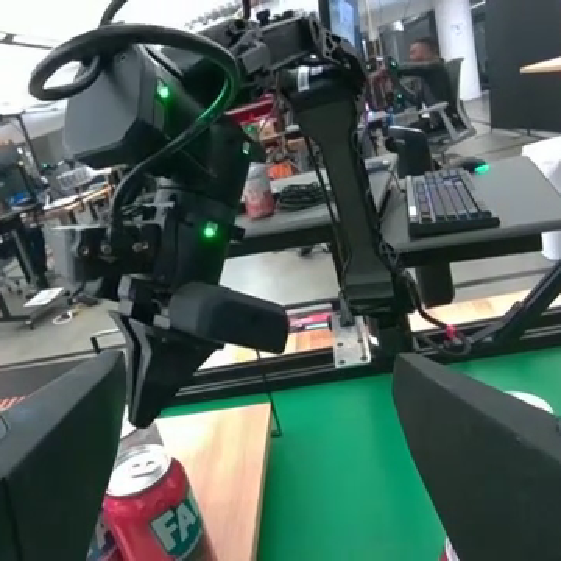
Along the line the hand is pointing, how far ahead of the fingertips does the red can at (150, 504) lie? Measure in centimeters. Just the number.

17

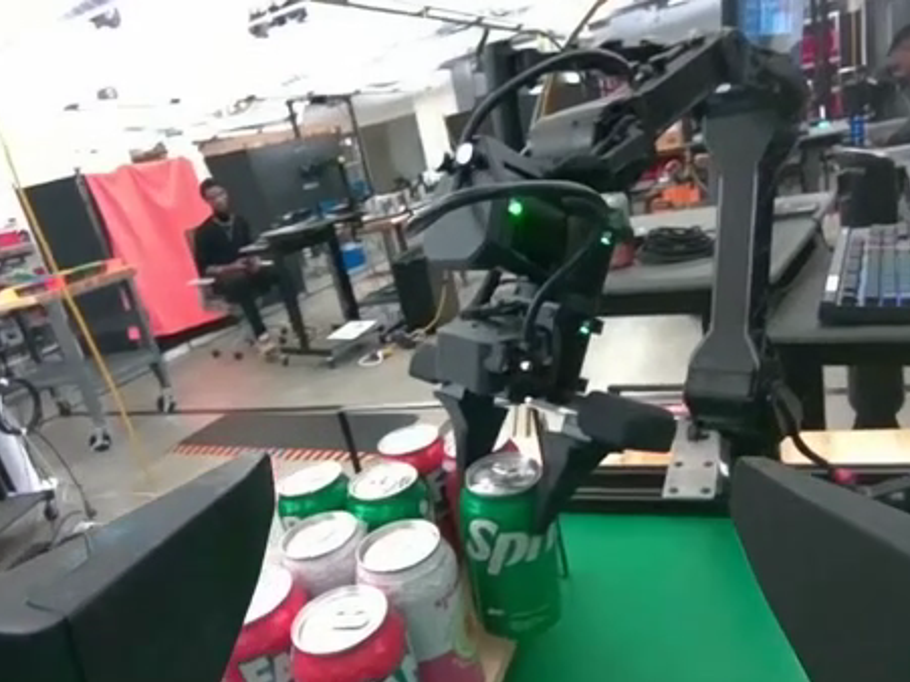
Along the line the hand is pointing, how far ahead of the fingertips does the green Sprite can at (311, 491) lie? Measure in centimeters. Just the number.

35

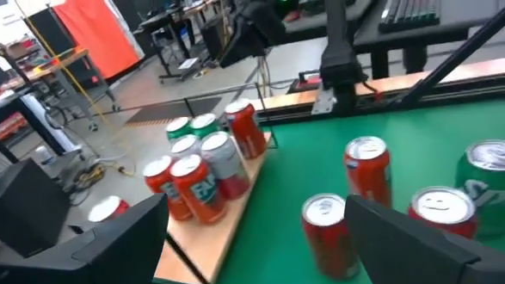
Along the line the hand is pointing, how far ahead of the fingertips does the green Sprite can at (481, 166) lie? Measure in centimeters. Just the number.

20

